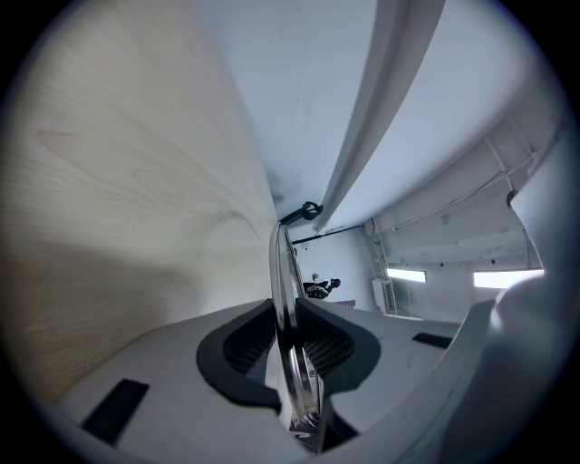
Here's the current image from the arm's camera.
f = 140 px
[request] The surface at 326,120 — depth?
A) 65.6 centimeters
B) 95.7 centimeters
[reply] A
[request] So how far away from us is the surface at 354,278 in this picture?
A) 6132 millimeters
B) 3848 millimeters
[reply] B
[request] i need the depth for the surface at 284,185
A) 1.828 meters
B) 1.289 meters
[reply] B
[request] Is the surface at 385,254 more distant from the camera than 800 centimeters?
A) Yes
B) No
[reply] B
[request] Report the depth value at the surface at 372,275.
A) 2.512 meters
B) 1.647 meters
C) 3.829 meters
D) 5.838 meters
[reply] C
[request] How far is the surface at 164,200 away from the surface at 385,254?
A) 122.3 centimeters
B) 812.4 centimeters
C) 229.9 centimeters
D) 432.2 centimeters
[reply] D
